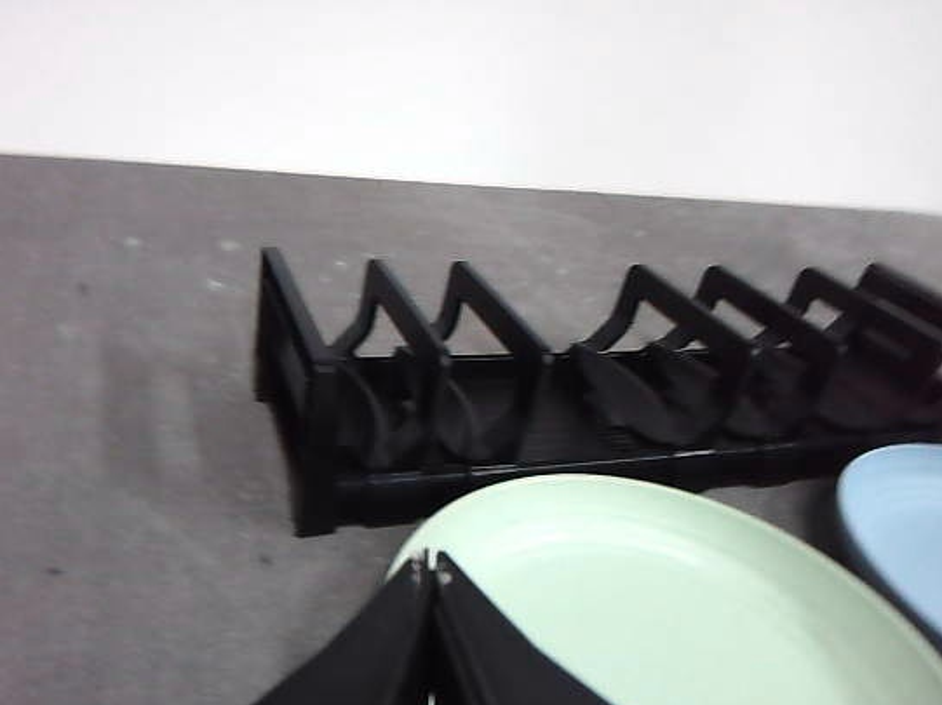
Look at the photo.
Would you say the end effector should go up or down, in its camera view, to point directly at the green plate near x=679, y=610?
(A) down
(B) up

A

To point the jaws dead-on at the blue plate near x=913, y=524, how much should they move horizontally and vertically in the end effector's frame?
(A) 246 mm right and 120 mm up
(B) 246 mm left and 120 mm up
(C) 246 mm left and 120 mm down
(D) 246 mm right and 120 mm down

D

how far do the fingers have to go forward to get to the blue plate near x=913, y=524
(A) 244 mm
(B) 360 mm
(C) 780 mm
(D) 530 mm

A

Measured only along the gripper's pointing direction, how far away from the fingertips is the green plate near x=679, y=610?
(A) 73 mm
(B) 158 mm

B

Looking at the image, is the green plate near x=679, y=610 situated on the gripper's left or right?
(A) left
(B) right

B

